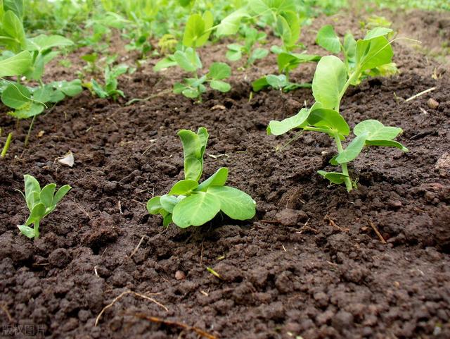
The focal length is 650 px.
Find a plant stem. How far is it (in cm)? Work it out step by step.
Position in the image: (343, 165)
Endpoints: (336, 132), (349, 191)
Apparent size = sqrt((349 - 336)**2 + (191 - 132)**2) = 60 px
Physical size ~ 4.2 cm
Distance = focal length * physical size / apparent size = 650 * 4.2 / 60 = 45.5 cm
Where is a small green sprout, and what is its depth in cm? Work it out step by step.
Position in the image: (330, 105)
Endpoints: (325, 177), (368, 32)
Apparent size = sqrt((368 - 325)**2 + (177 - 32)**2) = 151 px
Physical size ~ 10.6 cm
Distance = focal length * physical size / apparent size = 650 * 10.6 / 151 = 45.6 cm
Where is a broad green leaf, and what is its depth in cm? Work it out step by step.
Position in the image: (329, 81)
Endpoints: (326, 108), (332, 56)
Apparent size = sqrt((332 - 326)**2 + (108 - 56)**2) = 52 px
Physical size ~ 3.7 cm
Distance = focal length * physical size / apparent size = 650 * 3.7 / 52 = 46.2 cm
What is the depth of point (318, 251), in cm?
41.6
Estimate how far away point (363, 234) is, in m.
0.422
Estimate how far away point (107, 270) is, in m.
0.416
